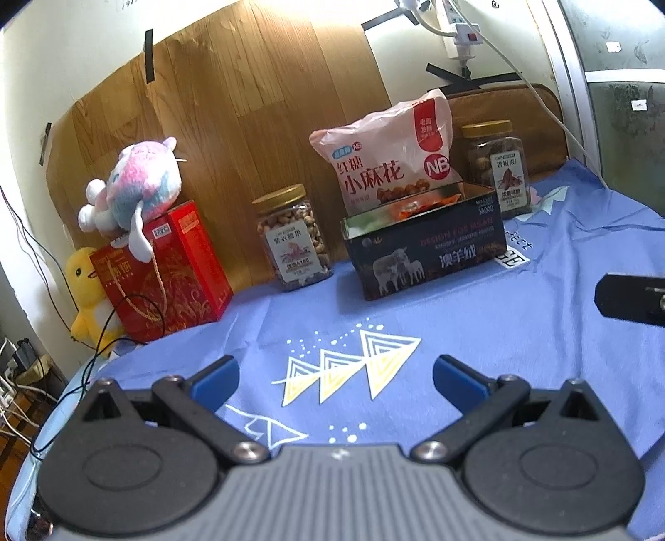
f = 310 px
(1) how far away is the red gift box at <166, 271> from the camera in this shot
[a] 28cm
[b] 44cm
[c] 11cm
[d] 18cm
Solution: b
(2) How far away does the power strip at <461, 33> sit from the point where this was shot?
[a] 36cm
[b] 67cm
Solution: a
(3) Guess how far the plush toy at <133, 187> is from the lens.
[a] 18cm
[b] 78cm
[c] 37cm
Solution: c
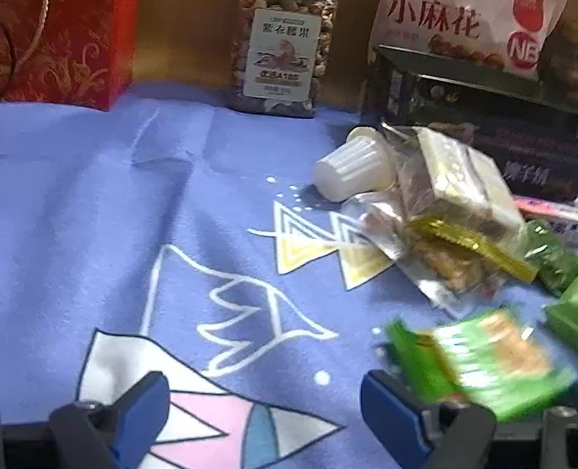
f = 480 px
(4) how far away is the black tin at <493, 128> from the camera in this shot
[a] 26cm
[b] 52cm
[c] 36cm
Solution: c
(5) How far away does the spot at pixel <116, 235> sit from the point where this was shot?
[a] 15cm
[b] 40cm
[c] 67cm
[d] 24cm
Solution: d
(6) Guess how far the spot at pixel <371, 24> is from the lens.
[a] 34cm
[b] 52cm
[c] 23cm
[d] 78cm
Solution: b
